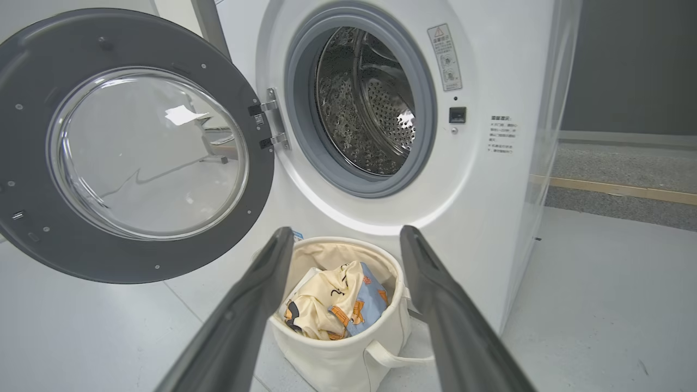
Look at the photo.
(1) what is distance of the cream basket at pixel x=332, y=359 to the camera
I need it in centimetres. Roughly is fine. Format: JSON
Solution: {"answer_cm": 40}
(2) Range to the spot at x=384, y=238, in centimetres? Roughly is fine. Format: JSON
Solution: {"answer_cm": 57}
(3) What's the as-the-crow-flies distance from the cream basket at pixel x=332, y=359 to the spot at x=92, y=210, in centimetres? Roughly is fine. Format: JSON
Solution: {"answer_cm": 45}
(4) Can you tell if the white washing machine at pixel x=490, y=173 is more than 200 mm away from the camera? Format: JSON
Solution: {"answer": true}
